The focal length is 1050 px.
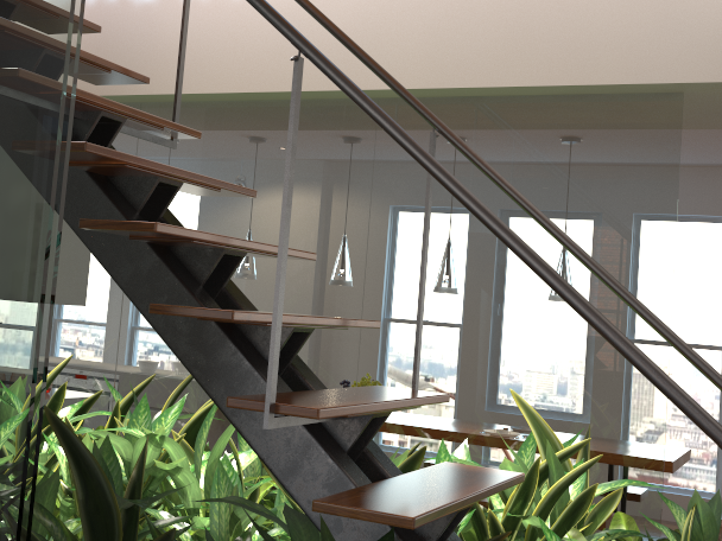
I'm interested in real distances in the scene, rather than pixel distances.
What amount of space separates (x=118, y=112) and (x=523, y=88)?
1875 mm

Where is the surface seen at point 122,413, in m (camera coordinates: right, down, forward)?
(-0.98, 0.59, 4.32)

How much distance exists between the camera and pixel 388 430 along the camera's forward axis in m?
4.27

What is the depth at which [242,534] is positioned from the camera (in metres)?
2.67

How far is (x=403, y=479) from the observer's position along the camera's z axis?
7.52 ft

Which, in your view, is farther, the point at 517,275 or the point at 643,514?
the point at 517,275

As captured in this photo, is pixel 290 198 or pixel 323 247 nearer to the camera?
pixel 290 198

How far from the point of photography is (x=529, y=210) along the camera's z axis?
2614mm

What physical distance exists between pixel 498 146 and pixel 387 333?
869 mm

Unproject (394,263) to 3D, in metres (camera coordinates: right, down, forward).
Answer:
(0.14, -0.03, 4.30)

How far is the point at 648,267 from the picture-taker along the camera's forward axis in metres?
3.92

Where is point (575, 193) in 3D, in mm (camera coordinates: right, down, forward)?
(807, -292, 4043)

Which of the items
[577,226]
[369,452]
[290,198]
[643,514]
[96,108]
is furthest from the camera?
[577,226]

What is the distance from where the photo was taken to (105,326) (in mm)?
4841

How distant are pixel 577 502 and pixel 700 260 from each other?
5.90 metres

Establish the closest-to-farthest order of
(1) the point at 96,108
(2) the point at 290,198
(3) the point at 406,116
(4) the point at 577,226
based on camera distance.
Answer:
(2) the point at 290,198, (1) the point at 96,108, (4) the point at 577,226, (3) the point at 406,116

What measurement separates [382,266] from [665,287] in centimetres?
110

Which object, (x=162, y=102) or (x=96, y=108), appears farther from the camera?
(x=162, y=102)

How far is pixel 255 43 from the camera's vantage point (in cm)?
446

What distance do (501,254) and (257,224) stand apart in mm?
1092

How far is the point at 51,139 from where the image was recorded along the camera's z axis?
1931 mm

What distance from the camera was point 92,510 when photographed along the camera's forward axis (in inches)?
96.1

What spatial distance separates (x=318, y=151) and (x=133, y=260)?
2.12 m
